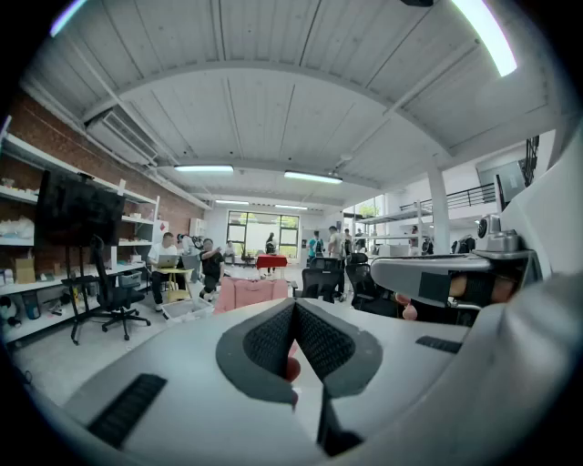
<question>Identify whichever of point (219, 181) and point (277, 279) lies farther from the camera. Format: JSON</question>
<answer>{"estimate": "point (219, 181)"}</answer>
<question>What's the range from the camera to point (187, 182) in metres? Format: JSON</question>
<answer>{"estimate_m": 3.82}</answer>
<question>What depth would a depth sensor at the camera report for point (226, 227) in metres? Format: JSON</question>
<answer>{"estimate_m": 5.66}</answer>
<question>Report the depth value at point (215, 206). Report lengths in metres. Format: JSON</question>
<answer>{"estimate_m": 5.67}</answer>
<question>I need the actual distance from point (187, 182) to point (215, 206), not the on-screen one. Report lengths in metres. Format: JSON</question>
<answer>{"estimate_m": 1.92}</answer>
